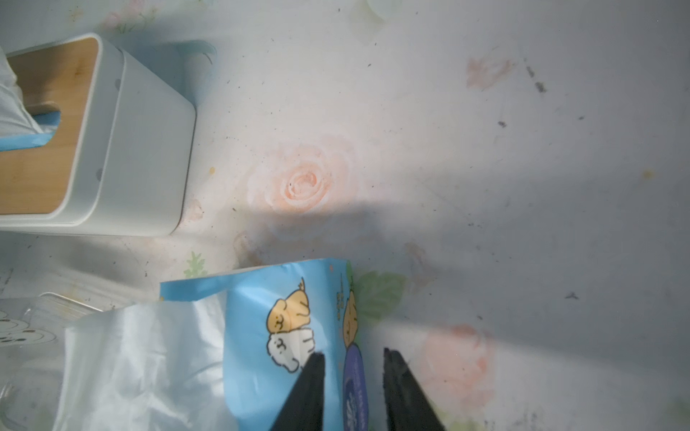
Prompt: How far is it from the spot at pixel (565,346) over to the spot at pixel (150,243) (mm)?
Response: 311 millimeters

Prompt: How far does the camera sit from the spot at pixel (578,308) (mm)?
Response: 135 millimeters

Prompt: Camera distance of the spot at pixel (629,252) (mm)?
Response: 134 millimeters

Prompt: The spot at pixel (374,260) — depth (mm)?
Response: 166 millimeters

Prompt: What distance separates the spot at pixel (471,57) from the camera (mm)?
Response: 175 millimeters

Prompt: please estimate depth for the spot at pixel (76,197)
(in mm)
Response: 145 millimeters

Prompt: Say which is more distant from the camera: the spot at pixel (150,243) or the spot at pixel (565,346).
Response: The spot at pixel (150,243)

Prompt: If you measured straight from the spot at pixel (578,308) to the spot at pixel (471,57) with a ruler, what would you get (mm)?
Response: 166 millimeters

